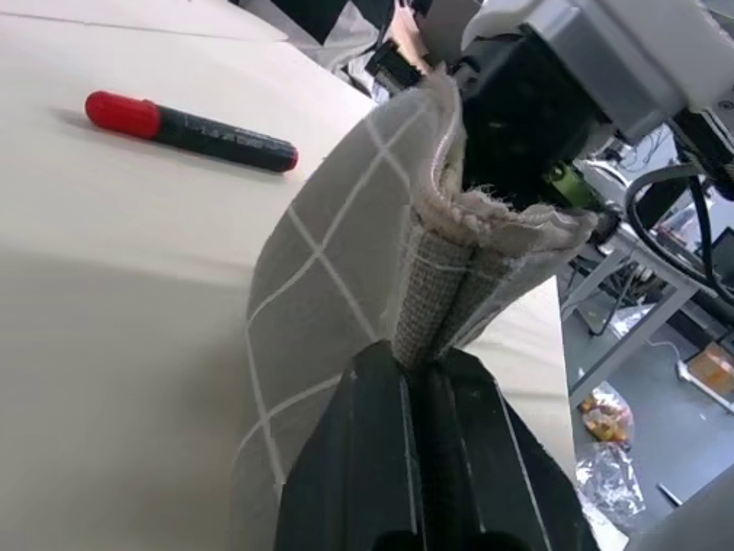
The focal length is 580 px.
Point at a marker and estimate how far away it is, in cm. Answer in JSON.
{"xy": [128, 117], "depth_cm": 28.5}
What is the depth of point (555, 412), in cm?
32.8
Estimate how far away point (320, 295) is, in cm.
14.8
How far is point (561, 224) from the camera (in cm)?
7.0
